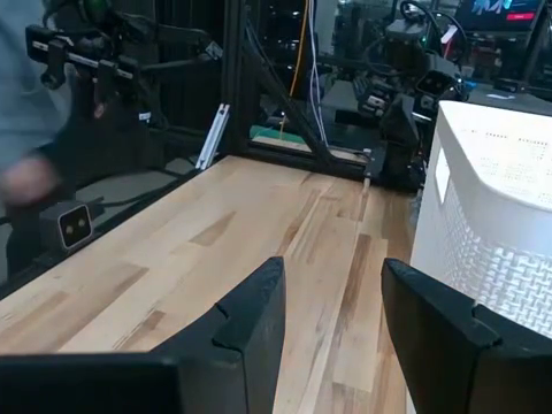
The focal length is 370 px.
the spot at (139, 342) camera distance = 33.8 cm
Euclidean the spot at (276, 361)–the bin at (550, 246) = 13.4 cm
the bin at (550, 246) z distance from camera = 15.0 cm
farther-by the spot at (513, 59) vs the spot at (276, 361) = 120.2 cm
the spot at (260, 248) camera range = 48.6 cm
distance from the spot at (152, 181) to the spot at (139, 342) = 44.3 cm
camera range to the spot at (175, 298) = 39.3 cm
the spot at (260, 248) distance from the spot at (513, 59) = 133.5 cm
